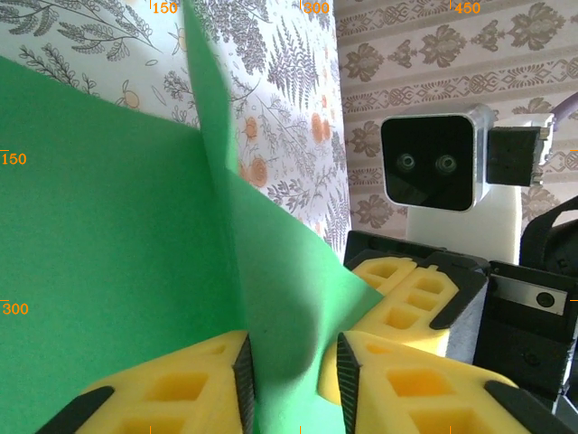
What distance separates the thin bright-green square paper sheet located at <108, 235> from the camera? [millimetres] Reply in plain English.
That's 160 millimetres.

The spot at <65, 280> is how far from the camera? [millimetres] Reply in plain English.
The depth is 142 millimetres.

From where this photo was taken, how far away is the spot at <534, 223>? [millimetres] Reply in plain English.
The spot at <534, 223> sits about 209 millimetres away.

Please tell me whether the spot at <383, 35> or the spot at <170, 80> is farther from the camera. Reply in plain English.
The spot at <383, 35> lies farther out.

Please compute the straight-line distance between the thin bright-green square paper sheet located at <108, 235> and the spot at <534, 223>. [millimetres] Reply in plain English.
Straight line: 235 millimetres.

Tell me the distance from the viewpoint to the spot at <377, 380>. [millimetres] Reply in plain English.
64 millimetres from the camera.

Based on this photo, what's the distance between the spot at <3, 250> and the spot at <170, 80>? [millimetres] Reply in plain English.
About 138 millimetres.

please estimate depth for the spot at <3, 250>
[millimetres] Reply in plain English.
Approximately 124 millimetres.

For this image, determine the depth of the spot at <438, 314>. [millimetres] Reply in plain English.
About 112 millimetres.

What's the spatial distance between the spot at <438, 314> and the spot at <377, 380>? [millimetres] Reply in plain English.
Approximately 57 millimetres.

